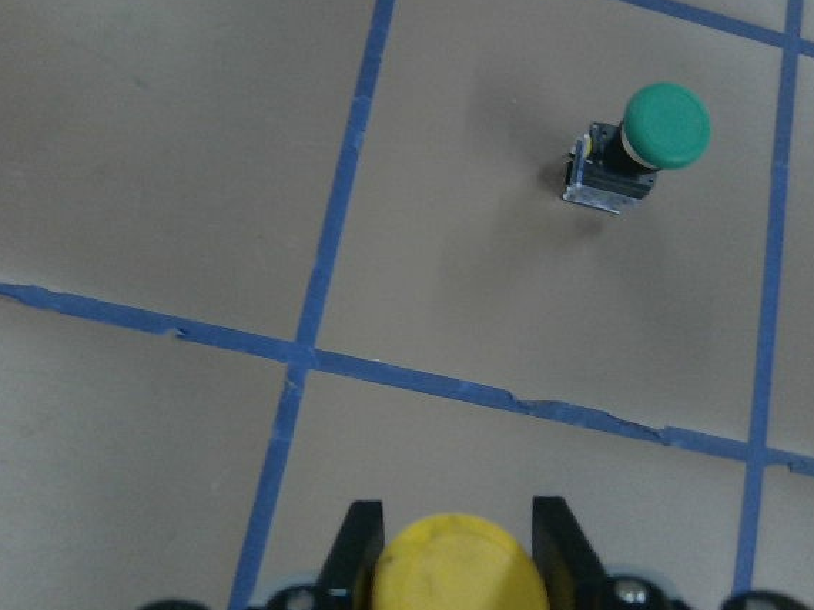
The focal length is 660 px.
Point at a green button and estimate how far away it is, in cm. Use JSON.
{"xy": [666, 119], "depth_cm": 27.9}
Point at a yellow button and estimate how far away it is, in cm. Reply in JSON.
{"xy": [454, 582], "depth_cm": 13.2}
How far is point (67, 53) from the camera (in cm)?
32.6
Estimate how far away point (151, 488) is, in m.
0.299
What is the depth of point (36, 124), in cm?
31.8
